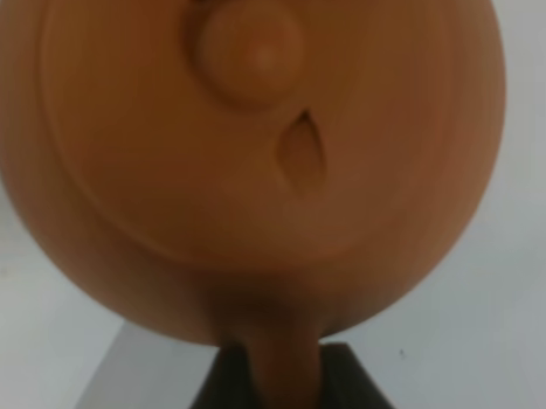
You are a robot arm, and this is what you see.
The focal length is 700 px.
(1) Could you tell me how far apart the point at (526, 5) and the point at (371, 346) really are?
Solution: 15.8 cm
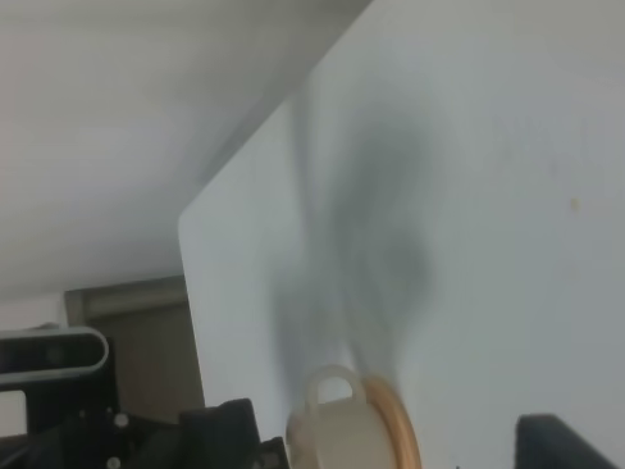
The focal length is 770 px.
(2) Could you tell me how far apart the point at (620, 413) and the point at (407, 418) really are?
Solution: 15.0 cm
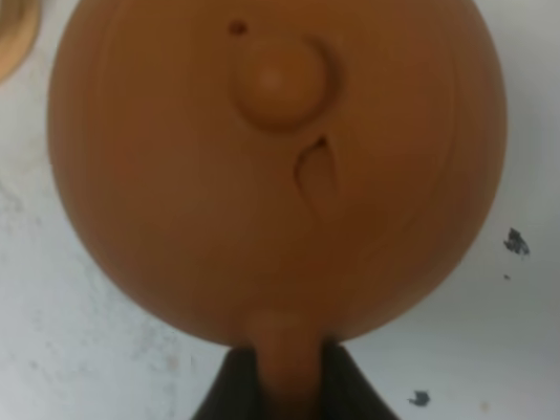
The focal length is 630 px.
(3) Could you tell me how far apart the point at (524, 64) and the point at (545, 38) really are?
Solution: 1.6 cm
